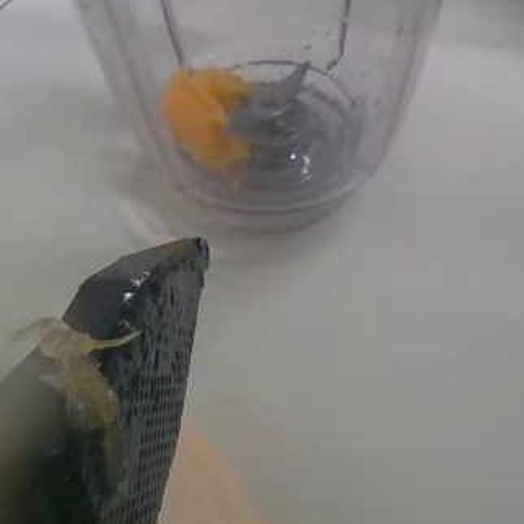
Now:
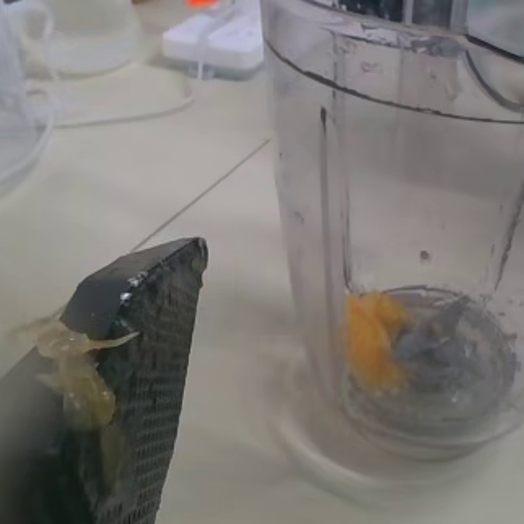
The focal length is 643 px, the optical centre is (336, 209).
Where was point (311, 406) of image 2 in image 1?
[155, 193]
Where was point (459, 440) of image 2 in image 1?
[309, 205]
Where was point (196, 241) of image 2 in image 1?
on the gripper
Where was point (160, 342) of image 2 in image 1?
on the gripper
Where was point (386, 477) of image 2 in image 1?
[237, 250]
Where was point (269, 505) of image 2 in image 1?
hidden
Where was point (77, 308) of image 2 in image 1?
on the gripper
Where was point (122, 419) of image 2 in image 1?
on the gripper
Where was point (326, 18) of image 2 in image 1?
out of view
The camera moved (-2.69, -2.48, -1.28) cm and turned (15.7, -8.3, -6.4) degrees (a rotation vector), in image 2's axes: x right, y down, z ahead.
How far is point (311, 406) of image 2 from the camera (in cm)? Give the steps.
Same point in image 1: (155, 193)
Lens distortion: small
Without the rotation = (155, 193) rotated by (-15.7, 8.3, 6.4) degrees = (242, 355)
Disparity in x = 242 - 311 = -69 px
Pixels from centre = 242 - 336 = -94 px
Depth = (focal length · move right - pixels from centre · move ahead) / disparity = (643 · (-2.69) - (-94) · (-1.28)) / (-69) = (-1729.67 - 120.32) / (-69) = -1849.99 / (-69) = 26.8 cm
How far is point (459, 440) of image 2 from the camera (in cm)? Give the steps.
Same point in image 1: (309, 205)
Lens distortion: small
Without the rotation = (309, 205) rotated by (-15.7, 8.3, 6.4) degrees = (394, 388)
Disparity in x = 394 - 459 = -65 px
Pixels from centre = 394 - 336 = 58 px
Depth = (focal length · move right - pixels from centre · move ahead) / disparity = (643 · (-2.69) - 58 · (-1.28)) / (-65) = (-1729.67 - (-74.24)) / (-65) = -1655.43 / (-65) = 25.5 cm
